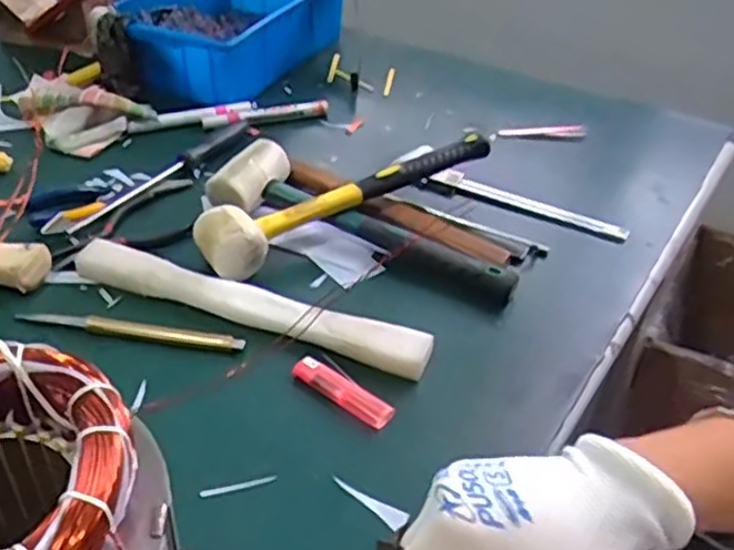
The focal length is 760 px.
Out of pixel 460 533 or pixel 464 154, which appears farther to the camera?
pixel 464 154

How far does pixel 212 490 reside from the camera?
472 millimetres

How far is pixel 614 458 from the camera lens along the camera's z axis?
0.333 meters

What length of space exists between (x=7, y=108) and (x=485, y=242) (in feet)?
1.894

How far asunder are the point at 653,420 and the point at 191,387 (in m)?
0.790

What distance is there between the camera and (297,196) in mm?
703

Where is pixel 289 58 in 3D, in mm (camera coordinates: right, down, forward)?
(-98, -273, 956)

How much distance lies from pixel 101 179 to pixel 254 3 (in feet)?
1.489

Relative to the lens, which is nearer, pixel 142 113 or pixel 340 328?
pixel 340 328

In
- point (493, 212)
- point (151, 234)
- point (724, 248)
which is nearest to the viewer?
point (151, 234)

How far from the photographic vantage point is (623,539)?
1.049ft

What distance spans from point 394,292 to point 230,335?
0.473 feet

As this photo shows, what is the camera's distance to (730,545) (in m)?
0.362

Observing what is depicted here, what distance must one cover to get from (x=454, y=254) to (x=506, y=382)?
0.427 feet

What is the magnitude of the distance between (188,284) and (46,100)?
367 millimetres

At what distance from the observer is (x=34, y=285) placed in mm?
599

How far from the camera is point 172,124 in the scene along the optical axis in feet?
2.724

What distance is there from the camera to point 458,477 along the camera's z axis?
33.6 centimetres

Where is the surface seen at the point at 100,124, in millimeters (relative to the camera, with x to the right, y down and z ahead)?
(-284, -161, 793)

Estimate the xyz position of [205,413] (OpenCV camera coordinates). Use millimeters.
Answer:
(-111, 95, 515)

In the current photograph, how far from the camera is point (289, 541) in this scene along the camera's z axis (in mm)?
446

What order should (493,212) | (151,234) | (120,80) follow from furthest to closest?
(120,80) → (493,212) → (151,234)

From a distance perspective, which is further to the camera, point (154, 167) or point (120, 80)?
point (120, 80)
